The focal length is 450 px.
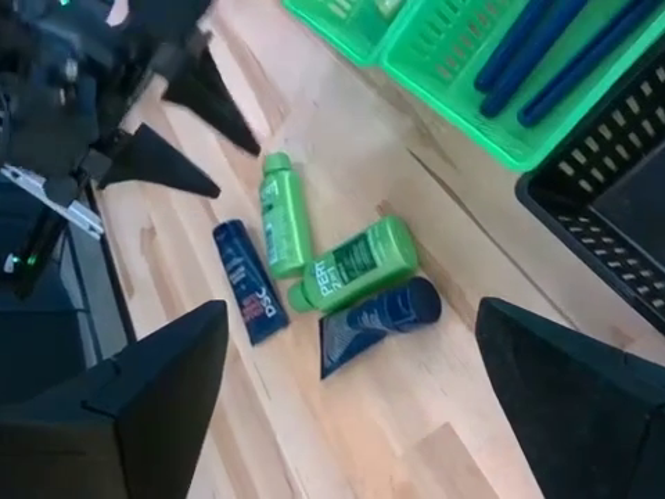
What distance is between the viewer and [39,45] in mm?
208

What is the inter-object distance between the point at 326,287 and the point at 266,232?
76 millimetres

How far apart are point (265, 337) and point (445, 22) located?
0.26 meters

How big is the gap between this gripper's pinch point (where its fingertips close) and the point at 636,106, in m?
0.16

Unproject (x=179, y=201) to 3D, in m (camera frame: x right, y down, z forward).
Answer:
(-0.165, -0.052, 0.481)

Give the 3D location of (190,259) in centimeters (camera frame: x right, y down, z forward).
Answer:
(-14.5, 1.1, 45.5)

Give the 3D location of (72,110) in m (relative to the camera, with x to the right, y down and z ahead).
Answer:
(-0.128, -0.068, 0.216)

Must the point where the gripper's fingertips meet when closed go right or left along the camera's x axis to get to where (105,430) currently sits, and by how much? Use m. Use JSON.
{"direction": "left", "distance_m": 0.035}

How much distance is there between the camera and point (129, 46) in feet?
0.76

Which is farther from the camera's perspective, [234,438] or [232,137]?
[234,438]

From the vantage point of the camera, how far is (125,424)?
60mm

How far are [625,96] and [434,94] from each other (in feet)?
0.28

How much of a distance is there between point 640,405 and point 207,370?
7.3cm

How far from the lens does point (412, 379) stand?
28.2cm

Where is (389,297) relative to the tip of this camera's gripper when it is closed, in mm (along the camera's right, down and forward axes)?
(25, 9, 148)

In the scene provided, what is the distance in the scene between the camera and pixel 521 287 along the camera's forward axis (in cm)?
24.7

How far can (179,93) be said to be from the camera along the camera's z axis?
25.6 centimetres

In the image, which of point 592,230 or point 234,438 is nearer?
point 592,230

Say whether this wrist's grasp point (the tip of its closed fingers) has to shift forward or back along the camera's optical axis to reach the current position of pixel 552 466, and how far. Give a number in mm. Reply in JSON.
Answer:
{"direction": "back", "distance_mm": 28}

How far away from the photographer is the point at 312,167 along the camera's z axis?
35.9 cm

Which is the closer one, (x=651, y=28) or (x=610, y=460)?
(x=610, y=460)

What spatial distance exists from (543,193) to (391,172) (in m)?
0.12

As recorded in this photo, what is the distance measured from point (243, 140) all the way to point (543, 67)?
18.0 cm

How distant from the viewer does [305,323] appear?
345 millimetres

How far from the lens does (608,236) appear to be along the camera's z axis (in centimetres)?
21.3

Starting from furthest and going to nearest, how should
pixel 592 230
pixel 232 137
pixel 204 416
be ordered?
pixel 232 137 → pixel 592 230 → pixel 204 416

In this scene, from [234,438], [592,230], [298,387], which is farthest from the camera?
[234,438]
